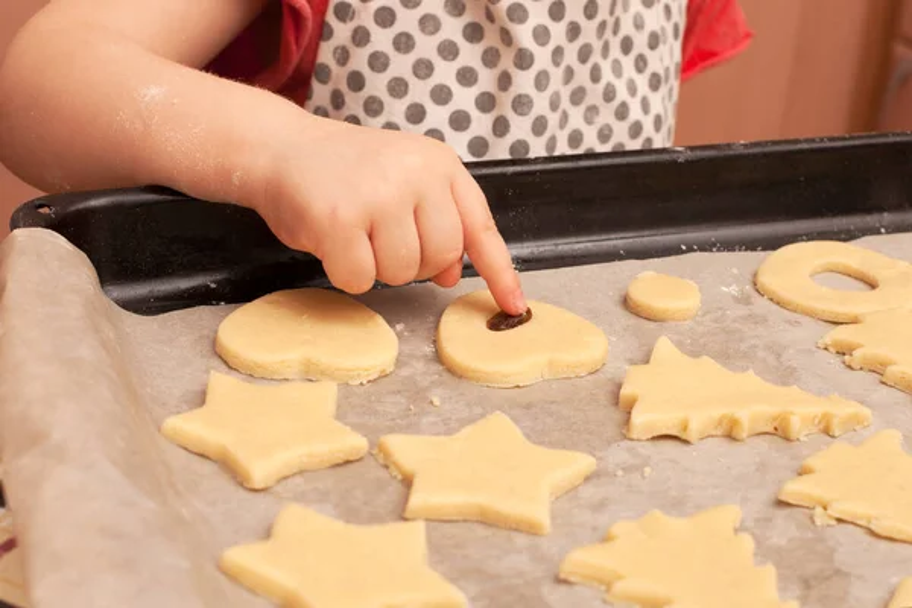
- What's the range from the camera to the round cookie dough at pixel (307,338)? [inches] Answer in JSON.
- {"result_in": 20.1}
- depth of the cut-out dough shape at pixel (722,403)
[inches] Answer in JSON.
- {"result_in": 19.5}
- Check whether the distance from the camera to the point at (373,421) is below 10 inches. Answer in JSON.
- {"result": false}
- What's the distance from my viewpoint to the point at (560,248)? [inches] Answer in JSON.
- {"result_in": 23.2}
